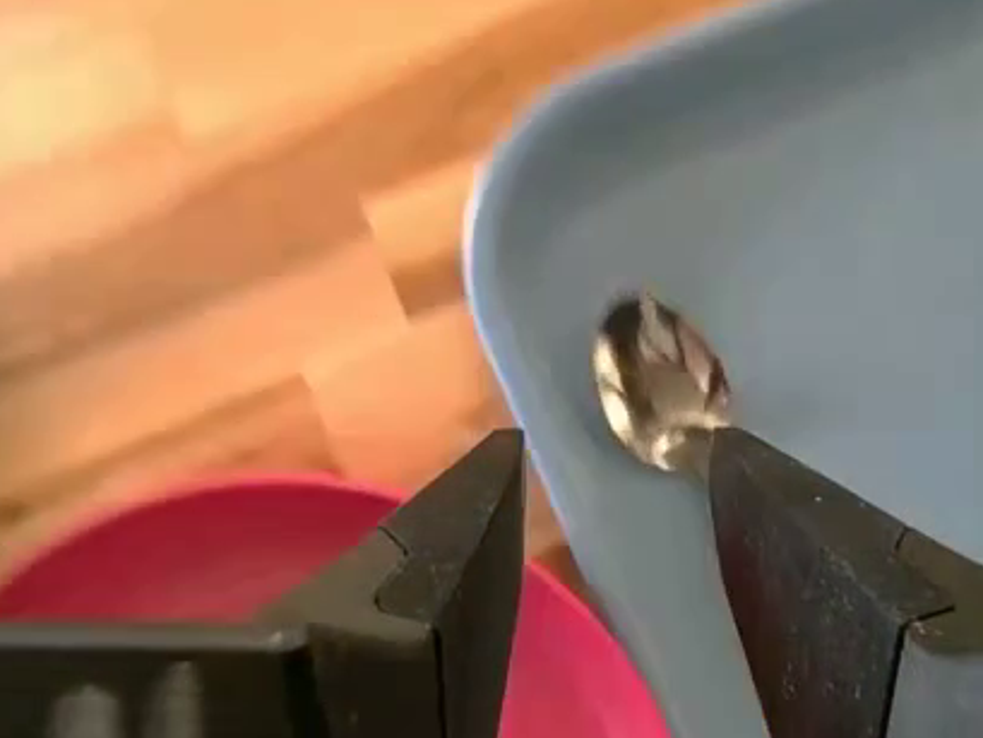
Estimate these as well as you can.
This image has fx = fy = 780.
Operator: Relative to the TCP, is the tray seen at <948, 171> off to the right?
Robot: yes
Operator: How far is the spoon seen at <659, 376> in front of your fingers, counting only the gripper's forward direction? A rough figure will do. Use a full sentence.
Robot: The remaining forward travel before the fingers are even with the spoon seen at <659, 376> is 5 in.
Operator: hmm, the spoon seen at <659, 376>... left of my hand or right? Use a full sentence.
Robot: Aligning the TCP with the spoon seen at <659, 376> requires a shift to the right.
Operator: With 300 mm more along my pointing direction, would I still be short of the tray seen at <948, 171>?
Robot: no
